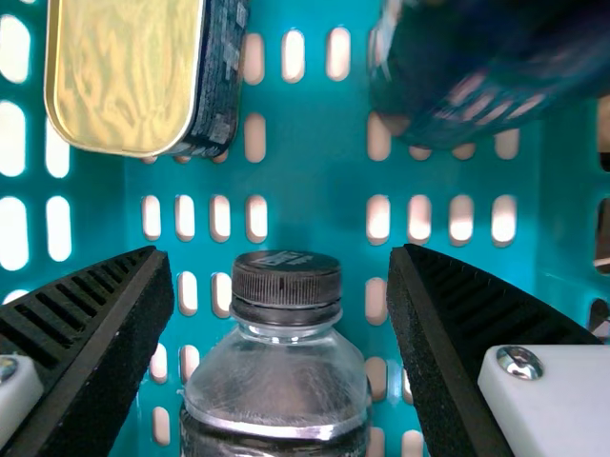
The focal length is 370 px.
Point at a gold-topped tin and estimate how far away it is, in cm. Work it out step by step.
Position in the image: (130, 76)
Edges: (44, 79), (240, 79)
Apparent size = 240 − 44 = 196 px
True size ≈ 7.1 cm
Depth = focal length × true size / apparent size = 370 × 7.1 / 196 = 13.4 cm
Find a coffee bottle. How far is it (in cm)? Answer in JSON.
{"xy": [276, 381], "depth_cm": 11.7}
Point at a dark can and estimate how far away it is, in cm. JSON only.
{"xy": [477, 76], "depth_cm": 6.6}
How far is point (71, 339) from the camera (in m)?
0.077
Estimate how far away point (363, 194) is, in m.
0.168
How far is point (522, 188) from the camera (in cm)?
15.8
